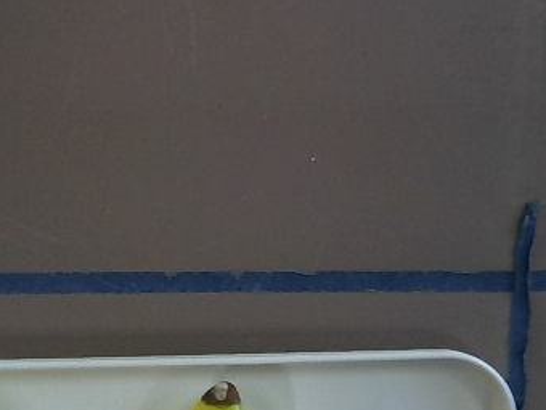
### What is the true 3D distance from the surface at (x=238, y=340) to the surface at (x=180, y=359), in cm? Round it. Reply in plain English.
3 cm or so.

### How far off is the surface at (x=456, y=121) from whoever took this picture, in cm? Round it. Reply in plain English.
Approximately 35 cm.

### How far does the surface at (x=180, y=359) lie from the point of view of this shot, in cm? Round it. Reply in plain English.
Approximately 34 cm.

